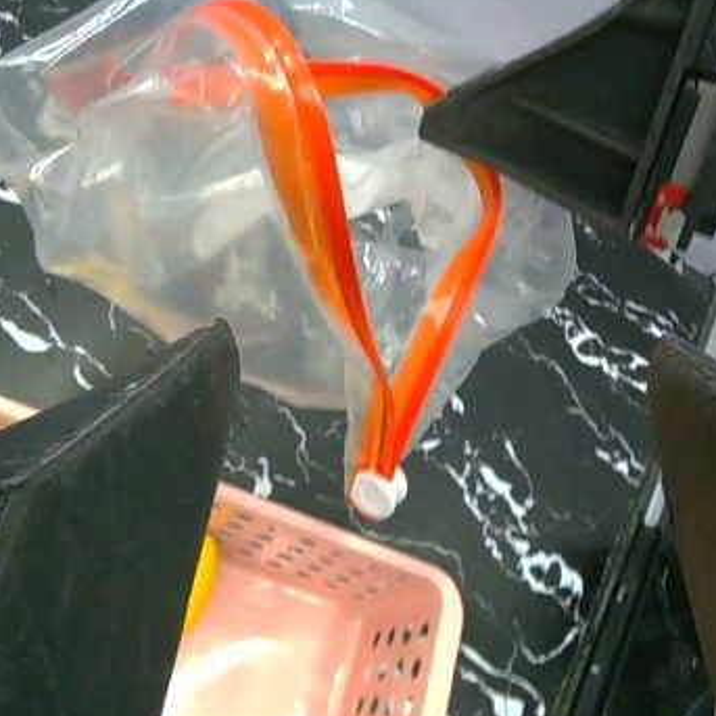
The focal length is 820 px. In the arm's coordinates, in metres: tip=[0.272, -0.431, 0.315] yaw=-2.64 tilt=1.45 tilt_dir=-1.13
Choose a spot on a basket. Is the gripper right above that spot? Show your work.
Basket: pixel (324, 637)
Where the gripper would land: (132, 593)
Error right in the picture ≈ 0.093 m
Error up in the picture ≈ -0.012 m
Picture right, in the arm's axes = (cos(yaw), sin(yaw)) = (cos(-2.64), sin(-2.64)) = (-0.877, -0.481)
Picture up, in the arm's axes = (-sin(yaw), cos(yaw)) = (0.481, -0.877)
Move = error right · picture right + error up · picture up = 0.093 · (-0.877, -0.481) + (-0.012) · (0.481, -0.877) = (-0.087, -0.034) m
New position = tip + move = (0.272, -0.431) + (-0.087, -0.034) = (0.185, -0.465) m
Distance to move = √((-0.087)² + (-0.034)²) = 0.093 m
Lined up (within 0.02 m)? 0.093 ≥ 0.02, so no
